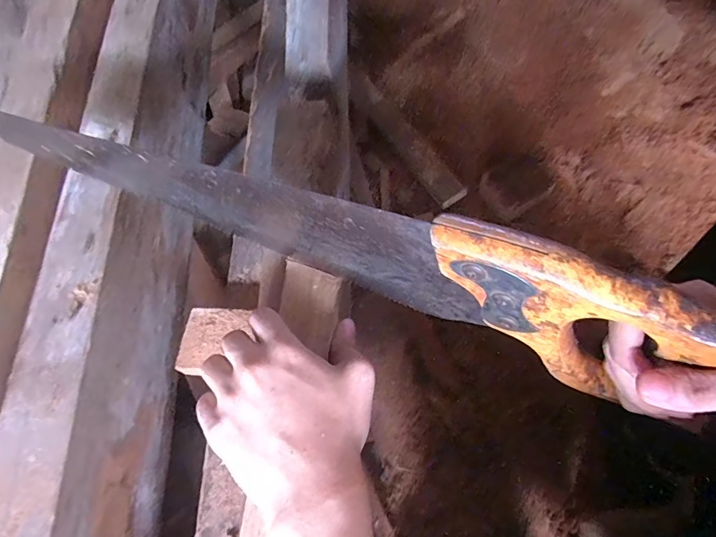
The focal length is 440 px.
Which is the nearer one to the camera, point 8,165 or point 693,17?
point 8,165

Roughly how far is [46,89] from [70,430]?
0.35 meters

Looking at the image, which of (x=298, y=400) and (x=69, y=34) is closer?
(x=298, y=400)

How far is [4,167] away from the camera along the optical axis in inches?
17.66

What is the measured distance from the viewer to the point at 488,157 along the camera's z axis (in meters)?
0.94

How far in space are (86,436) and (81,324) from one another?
0.272 feet

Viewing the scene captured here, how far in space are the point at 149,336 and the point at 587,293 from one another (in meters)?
0.40

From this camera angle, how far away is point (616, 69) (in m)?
0.97

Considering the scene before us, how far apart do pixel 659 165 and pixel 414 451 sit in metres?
0.73

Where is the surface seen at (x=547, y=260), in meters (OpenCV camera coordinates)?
(0.088, -0.004, 0.198)

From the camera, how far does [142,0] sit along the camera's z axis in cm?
53.7

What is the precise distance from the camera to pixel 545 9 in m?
1.23

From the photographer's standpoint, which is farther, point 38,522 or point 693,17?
point 693,17

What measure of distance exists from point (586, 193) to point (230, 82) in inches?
32.54

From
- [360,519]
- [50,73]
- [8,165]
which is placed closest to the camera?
[360,519]

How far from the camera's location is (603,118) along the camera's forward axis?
35.52 inches

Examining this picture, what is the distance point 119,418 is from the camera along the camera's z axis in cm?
37.8

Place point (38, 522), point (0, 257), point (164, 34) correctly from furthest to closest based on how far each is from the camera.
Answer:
point (164, 34) → point (0, 257) → point (38, 522)

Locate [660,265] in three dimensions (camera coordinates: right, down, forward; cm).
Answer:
(54.1, -0.4, 74.1)

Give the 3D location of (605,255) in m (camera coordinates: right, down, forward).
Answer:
(0.459, -0.025, 0.776)

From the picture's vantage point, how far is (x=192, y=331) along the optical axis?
0.43m

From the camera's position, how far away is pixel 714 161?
81.4 centimetres

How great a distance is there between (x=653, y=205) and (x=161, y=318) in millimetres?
848
